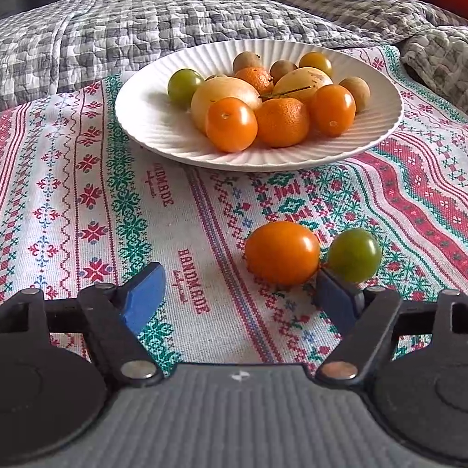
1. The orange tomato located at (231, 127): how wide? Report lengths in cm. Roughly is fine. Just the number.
3
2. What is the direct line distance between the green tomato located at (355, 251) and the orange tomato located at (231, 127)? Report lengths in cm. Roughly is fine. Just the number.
9
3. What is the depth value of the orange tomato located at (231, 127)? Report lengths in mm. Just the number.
190
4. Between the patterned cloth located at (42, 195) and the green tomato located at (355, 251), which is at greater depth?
patterned cloth
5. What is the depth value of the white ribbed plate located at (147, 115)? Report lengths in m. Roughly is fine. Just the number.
0.23
